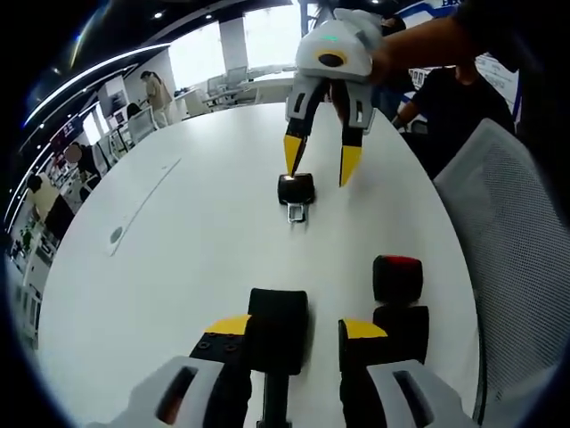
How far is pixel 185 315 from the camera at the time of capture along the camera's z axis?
0.551 ft

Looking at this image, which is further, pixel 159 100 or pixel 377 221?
pixel 159 100

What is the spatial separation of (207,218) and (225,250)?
6.8cm

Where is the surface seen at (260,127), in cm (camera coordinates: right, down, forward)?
(-9.3, -27.6, 46.3)

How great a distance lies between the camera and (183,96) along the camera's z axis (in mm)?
3058

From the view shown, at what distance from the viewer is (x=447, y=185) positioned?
0.261 m

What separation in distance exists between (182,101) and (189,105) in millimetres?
240

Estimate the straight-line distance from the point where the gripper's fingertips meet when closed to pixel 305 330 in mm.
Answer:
51

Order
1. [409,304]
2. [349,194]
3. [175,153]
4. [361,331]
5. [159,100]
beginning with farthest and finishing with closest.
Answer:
[159,100]
[175,153]
[349,194]
[409,304]
[361,331]

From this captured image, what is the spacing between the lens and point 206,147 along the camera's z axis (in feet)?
1.378

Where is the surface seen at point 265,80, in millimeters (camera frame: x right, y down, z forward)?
(-327, -1700, 1677)

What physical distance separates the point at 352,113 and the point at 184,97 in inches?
200.61

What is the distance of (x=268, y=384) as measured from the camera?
0.119m

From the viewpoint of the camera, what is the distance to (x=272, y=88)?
6.003 ft

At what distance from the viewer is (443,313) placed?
0.149 meters

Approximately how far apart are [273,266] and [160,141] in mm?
729

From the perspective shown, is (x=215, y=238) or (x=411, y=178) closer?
(x=215, y=238)

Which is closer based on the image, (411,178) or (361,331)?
(361,331)

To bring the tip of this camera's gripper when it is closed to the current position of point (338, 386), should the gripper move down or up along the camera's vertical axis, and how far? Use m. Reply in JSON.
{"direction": "down", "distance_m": 0.083}

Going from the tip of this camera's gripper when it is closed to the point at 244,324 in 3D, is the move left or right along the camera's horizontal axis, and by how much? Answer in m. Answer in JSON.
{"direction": "left", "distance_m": 0.032}

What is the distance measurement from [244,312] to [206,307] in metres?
0.045

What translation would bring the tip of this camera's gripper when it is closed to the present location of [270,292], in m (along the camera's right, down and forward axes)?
(-0.024, -0.004, 0.038)

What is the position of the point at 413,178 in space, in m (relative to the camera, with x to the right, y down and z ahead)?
(0.221, -0.091, 0.291)

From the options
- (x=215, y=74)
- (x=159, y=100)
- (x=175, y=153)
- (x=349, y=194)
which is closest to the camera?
(x=349, y=194)

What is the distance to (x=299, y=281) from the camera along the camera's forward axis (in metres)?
0.191

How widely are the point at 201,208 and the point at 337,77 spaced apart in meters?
0.262

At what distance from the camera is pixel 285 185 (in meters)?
0.247
